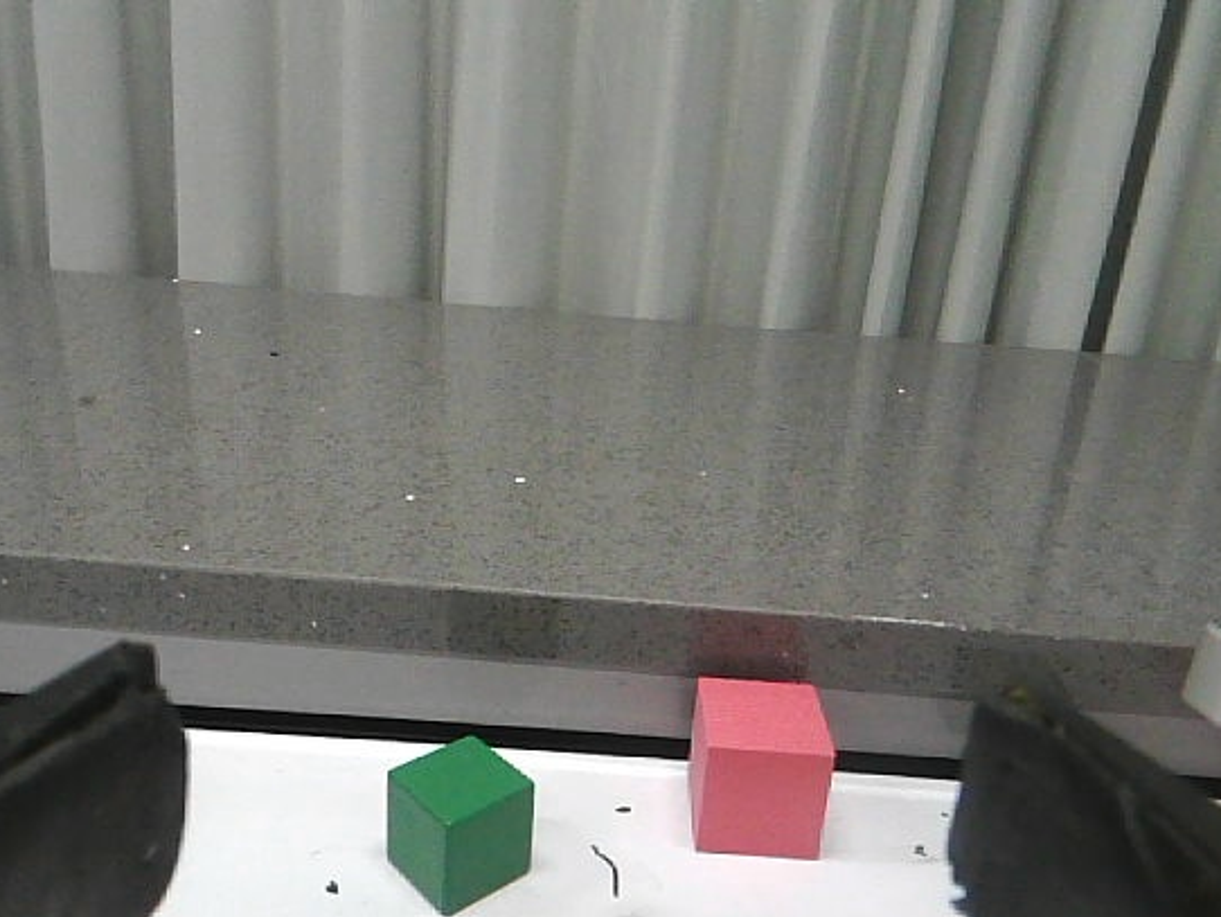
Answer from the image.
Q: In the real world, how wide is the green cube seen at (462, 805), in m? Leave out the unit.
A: 0.075
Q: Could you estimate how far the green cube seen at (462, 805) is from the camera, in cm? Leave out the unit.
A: 47.3
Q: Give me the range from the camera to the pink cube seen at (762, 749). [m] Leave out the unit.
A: 0.506
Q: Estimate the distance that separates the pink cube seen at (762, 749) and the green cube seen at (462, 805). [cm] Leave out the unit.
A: 13.8
